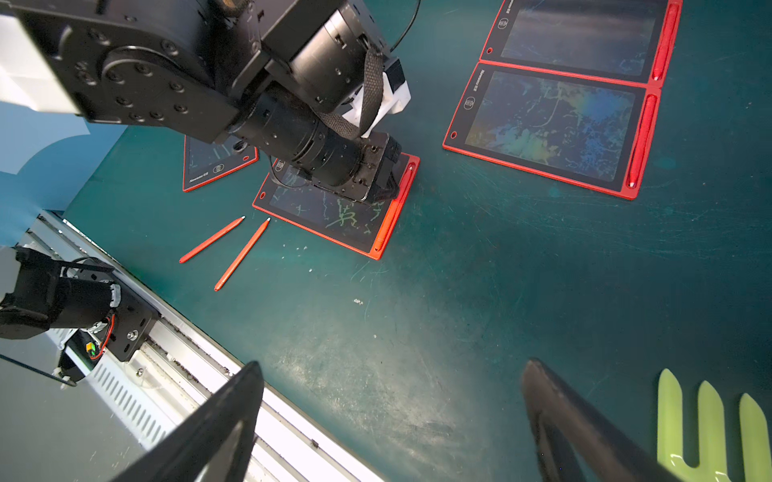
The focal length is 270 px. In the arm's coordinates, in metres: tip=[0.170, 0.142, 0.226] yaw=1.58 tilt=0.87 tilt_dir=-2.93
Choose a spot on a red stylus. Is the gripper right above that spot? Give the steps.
Red stylus: pixel (221, 233)
Going straight down, the gripper lands at: (438, 359)
Offset right in the image ≈ -0.316 m
Offset up in the image ≈ 0.157 m
Image right, in the arm's axes = (cos(yaw), sin(yaw)) = (cos(1.58), sin(1.58)) = (-0.009, 1.000)
Image up, in the arm's axes = (-sin(yaw), cos(yaw)) = (-1.000, -0.009)
Move = offset right × image right + offset up × image up = -0.316 × (-0.009, 1.000) + 0.157 × (-1.000, -0.009) = (-0.154, -0.317) m
Goal = tip + move = (0.170, 0.142) + (-0.154, -0.317) = (0.016, -0.175) m
Distance to move = √((-0.154)² + (-0.317)²) = 0.352 m
Lined up (within 0.02 m)? 0.352 ≥ 0.02, so no
